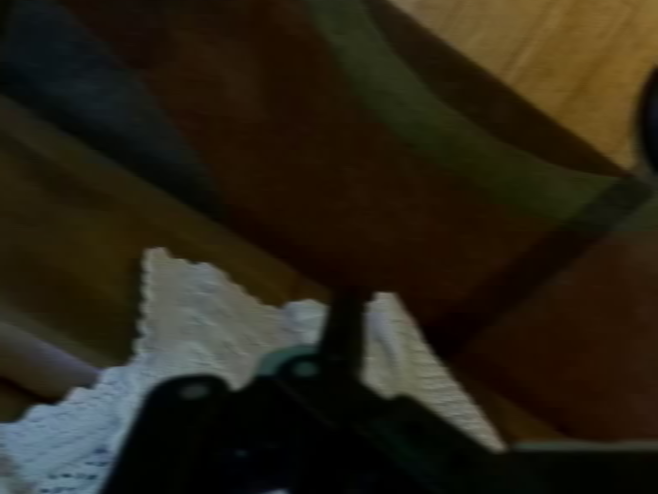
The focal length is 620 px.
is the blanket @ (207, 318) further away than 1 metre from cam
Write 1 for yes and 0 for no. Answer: 0
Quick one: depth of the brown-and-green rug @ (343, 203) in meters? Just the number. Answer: 1.231
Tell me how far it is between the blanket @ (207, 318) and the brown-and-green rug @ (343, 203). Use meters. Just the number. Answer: 0.646
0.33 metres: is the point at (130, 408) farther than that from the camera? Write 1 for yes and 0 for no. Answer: 1
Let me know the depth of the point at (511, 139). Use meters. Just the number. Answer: 1.174
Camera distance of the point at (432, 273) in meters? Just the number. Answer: 1.250
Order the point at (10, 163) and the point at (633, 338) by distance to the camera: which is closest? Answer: point at (10, 163)
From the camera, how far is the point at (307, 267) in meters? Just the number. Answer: 1.266
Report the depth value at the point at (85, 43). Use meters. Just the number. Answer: 1.195
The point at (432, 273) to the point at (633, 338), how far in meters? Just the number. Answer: 0.455
